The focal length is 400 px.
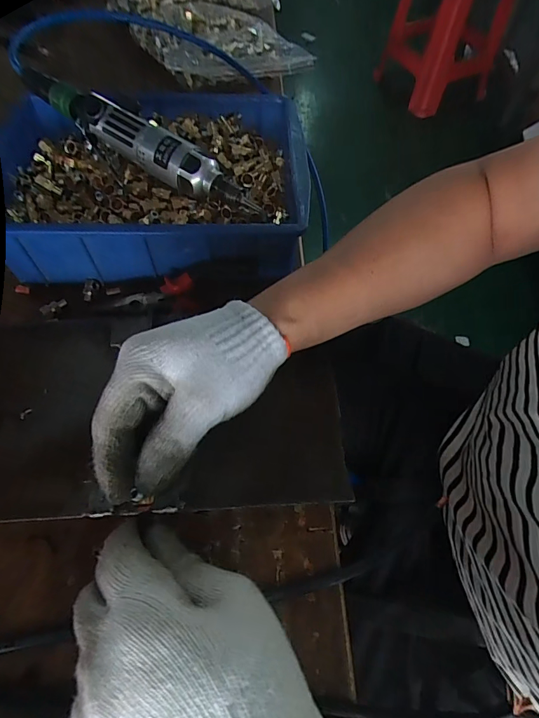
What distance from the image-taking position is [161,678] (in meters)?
0.162

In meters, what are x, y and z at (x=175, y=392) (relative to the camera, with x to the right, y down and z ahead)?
(-0.057, 0.021, 0.244)

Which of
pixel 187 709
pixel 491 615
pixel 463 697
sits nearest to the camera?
pixel 187 709

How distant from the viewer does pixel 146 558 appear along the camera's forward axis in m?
0.205

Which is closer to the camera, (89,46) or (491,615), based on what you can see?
(491,615)

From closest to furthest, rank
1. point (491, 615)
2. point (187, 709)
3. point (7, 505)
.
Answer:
point (187, 709) → point (7, 505) → point (491, 615)

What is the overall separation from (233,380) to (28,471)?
0.187 m

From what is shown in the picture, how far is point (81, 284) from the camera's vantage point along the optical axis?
396mm

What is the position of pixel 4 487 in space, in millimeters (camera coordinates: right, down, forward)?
(-197, 95, 300)

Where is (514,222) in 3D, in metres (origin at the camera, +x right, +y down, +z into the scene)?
(0.186, -0.104, 0.307)

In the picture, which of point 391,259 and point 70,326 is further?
point 70,326

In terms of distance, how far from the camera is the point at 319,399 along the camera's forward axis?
343 mm

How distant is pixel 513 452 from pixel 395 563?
211mm

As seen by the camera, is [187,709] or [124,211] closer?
[187,709]

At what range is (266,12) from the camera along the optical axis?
0.595m

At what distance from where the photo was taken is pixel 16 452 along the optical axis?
0.313 meters

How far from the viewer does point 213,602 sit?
0.652 ft

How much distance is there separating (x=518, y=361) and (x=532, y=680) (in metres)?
0.235

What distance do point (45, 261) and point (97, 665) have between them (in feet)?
1.063

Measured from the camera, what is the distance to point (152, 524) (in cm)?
23.7

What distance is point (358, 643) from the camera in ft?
1.382

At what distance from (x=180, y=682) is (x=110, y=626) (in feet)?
0.126

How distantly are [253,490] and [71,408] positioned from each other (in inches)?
6.33
